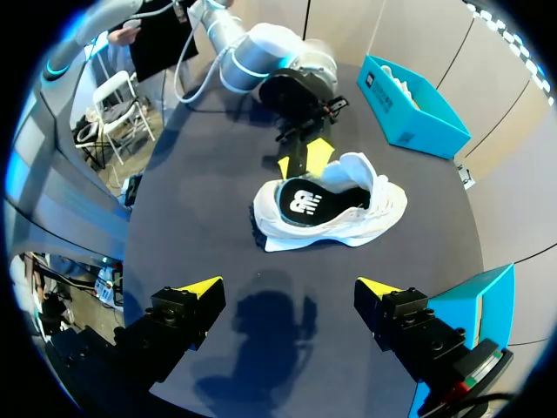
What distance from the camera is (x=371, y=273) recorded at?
30.1 cm

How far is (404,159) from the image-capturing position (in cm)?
41.5

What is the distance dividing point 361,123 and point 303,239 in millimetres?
396

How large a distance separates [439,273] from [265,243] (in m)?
0.399

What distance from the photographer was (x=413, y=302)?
6.3 centimetres

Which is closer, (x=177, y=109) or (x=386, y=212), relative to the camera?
(x=386, y=212)

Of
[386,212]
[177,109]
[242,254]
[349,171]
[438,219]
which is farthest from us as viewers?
[177,109]

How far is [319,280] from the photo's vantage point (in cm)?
29.1

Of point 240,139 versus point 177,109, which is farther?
point 177,109

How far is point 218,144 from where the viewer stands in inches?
15.01

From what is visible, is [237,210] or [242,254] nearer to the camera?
[242,254]

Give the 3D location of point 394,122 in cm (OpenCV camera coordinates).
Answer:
(27.9, -24.6, 39.0)

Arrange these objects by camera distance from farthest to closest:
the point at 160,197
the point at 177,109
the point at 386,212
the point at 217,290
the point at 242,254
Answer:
the point at 177,109, the point at 160,197, the point at 242,254, the point at 386,212, the point at 217,290

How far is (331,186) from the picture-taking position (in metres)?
0.265

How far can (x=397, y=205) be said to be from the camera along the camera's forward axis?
286 millimetres

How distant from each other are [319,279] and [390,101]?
1.614 feet

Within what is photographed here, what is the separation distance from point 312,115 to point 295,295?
10.88 inches

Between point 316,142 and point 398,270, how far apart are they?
0.285m

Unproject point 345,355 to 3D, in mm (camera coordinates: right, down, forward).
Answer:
(97, 250, 241)

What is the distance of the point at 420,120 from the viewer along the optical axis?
329mm

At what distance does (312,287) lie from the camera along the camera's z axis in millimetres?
286

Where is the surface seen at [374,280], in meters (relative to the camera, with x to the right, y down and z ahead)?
(0.154, 0.123, 0.296)

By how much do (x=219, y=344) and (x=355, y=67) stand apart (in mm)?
1109
